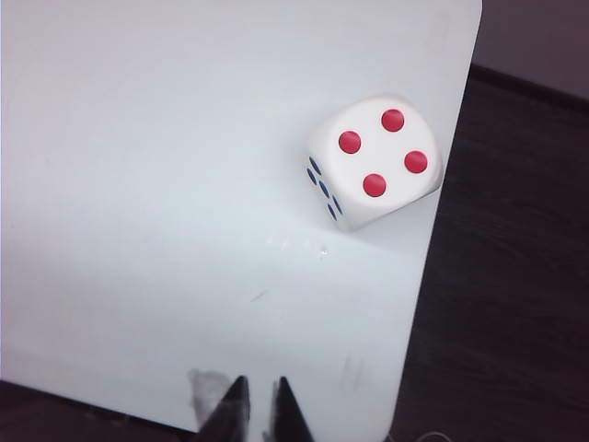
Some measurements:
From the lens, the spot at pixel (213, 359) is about 13.4 inches away.
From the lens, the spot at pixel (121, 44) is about 14.8 inches away.
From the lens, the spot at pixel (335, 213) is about 13.1 inches away.
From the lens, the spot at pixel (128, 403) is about 13.1 inches away.
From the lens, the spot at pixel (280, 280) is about 13.9 inches away.
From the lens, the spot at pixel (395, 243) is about 14.2 inches away.
